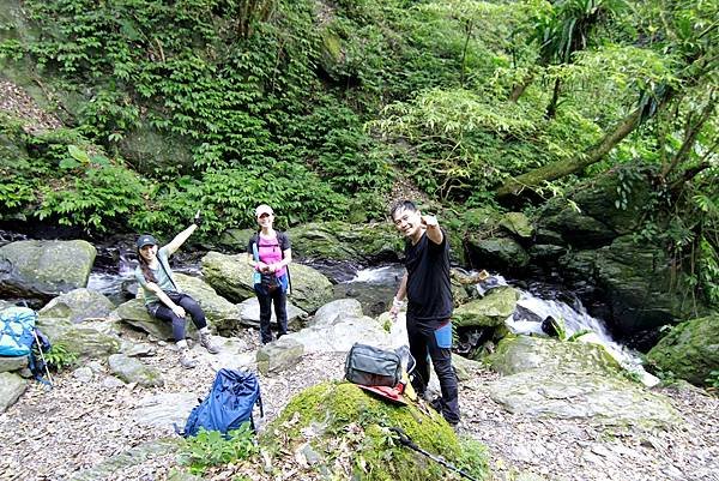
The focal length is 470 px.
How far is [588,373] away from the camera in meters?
5.54

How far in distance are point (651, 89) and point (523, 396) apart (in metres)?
7.06

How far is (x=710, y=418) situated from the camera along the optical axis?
16.4ft

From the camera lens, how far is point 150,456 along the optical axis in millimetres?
3197

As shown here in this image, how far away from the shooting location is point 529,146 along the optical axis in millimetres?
13531

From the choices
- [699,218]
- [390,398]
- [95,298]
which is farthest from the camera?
[699,218]

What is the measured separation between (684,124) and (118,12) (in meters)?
13.6

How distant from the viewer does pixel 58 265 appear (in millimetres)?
7695

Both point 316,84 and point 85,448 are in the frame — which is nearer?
point 85,448

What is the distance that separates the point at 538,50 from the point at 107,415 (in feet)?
45.4

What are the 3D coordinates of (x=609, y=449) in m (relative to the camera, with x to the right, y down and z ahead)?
(2.15, 1.79, 4.05)

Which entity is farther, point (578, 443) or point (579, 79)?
point (579, 79)

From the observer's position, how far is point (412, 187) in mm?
13148

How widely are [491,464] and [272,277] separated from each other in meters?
3.11

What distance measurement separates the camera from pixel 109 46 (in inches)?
466

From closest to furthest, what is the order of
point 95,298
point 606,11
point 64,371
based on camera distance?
point 64,371, point 95,298, point 606,11

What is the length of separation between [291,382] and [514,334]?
435 cm

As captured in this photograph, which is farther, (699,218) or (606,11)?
(606,11)

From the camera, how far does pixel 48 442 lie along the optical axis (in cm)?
373

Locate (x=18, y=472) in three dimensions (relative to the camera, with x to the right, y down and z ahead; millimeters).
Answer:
(-2423, 1644, 3346)

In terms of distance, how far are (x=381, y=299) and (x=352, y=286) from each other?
2.74 ft

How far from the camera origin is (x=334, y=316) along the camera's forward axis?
6973 mm

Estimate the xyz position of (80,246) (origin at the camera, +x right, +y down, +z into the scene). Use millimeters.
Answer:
(-4836, 104, 8172)
